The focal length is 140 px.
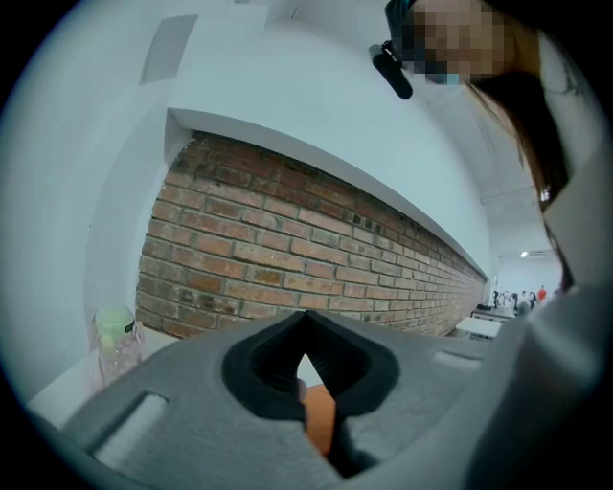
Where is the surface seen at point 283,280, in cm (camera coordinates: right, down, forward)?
(-7.5, 12.5, 46.5)

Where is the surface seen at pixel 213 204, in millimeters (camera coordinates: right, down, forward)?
(-290, -122, 400)

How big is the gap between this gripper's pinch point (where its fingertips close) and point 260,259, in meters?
0.37

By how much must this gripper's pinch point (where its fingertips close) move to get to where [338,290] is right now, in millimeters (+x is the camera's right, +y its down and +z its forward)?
(119, 129, 426)

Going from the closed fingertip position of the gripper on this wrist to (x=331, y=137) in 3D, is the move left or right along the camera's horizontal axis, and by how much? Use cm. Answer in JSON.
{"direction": "right", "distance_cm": 7.6}

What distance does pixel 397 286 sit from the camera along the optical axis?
2.184 feet

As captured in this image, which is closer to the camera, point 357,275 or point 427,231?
point 357,275

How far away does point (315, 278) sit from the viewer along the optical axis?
50.7 cm

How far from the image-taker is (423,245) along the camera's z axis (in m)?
0.79

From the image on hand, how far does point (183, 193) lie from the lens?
36.5 centimetres

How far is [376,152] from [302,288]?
0.58 metres

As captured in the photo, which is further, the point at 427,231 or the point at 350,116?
the point at 427,231

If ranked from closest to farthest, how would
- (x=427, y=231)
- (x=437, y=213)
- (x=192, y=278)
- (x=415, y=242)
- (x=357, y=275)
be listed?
(x=192, y=278), (x=357, y=275), (x=437, y=213), (x=415, y=242), (x=427, y=231)

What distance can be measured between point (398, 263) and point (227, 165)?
876 millimetres

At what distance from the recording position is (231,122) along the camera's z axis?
12.12 inches

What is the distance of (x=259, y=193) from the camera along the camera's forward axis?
0.46 meters

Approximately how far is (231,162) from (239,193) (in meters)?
0.12

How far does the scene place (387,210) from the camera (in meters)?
0.67

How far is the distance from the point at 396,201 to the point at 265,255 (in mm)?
579

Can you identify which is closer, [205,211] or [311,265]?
[205,211]

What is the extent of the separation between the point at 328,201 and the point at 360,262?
0.939ft

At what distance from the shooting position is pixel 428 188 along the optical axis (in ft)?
2.03

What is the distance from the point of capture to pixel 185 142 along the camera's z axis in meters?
0.36

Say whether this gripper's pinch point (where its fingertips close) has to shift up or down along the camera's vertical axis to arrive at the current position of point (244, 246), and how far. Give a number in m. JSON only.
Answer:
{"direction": "up", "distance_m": 0.043}

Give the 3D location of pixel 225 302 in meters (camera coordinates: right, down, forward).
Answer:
(-0.246, 0.184, 0.393)

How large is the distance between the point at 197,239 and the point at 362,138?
0.67 m

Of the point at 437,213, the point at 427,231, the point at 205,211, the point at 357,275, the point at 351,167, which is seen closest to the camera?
the point at 205,211
